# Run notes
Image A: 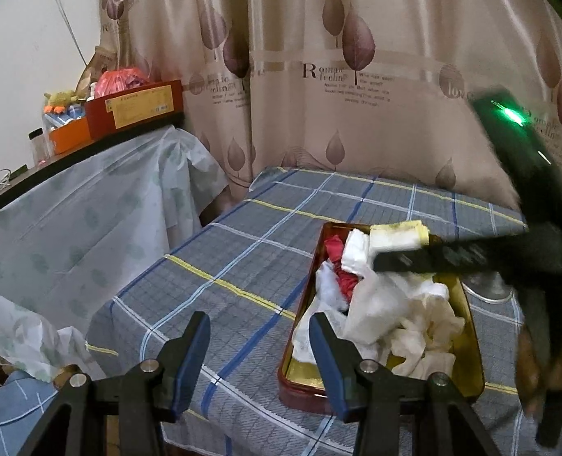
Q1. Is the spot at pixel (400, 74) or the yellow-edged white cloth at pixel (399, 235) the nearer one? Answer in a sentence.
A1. Of the yellow-edged white cloth at pixel (399, 235) and the spot at pixel (400, 74), the one nearer the lens is the yellow-edged white cloth at pixel (399, 235).

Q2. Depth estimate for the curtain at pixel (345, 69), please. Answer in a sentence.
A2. Seen from the camera, the curtain at pixel (345, 69) lies at a depth of 48.8 centimeters.

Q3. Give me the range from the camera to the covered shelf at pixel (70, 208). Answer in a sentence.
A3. The camera is separated from the covered shelf at pixel (70, 208) by 50.8 centimeters.

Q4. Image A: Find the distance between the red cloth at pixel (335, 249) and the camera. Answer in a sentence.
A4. The red cloth at pixel (335, 249) is at a depth of 30.1 centimeters.

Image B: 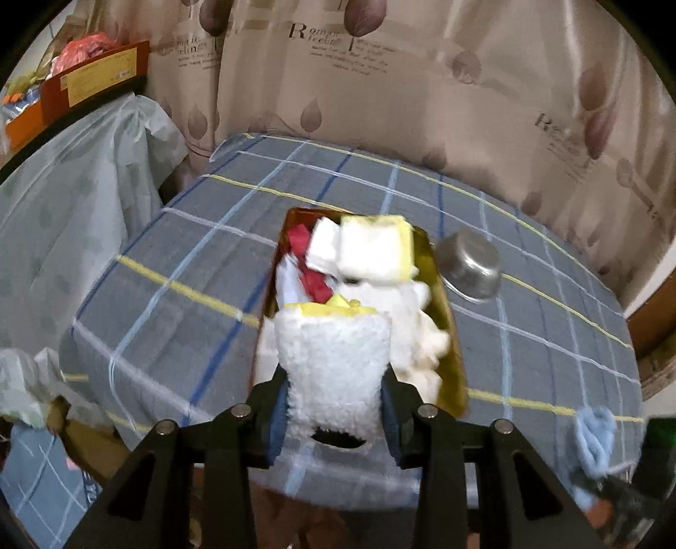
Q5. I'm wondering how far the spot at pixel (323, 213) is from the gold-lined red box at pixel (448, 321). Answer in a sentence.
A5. The direct distance between the gold-lined red box at pixel (448, 321) and the spot at pixel (323, 213) works out to 18.5 centimeters.

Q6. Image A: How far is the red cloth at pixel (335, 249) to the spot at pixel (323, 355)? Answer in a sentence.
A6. A string stretched from the red cloth at pixel (335, 249) to the spot at pixel (323, 355) would measure 21.7 centimeters.

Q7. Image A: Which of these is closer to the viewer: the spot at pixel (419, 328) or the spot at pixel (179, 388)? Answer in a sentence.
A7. Comparing the spot at pixel (419, 328) and the spot at pixel (179, 388), the smaller distance from the camera belongs to the spot at pixel (179, 388).

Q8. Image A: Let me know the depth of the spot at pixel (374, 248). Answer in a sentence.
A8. From where the picture was taken, the spot at pixel (374, 248) is about 27.9 centimeters away.

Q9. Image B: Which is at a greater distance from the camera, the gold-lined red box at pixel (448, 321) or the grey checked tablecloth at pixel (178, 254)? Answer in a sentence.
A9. For the gold-lined red box at pixel (448, 321) versus the grey checked tablecloth at pixel (178, 254), the deeper object is the grey checked tablecloth.

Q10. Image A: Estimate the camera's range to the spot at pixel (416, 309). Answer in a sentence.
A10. Along the camera's viewing axis, the spot at pixel (416, 309) is 20.1 centimeters out.

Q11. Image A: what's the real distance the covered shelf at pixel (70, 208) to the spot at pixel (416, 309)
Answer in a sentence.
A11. The spot at pixel (416, 309) lies at a distance from the covered shelf at pixel (70, 208) of about 77.1 centimeters.

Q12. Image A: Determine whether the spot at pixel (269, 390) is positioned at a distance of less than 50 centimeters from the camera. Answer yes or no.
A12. Yes.

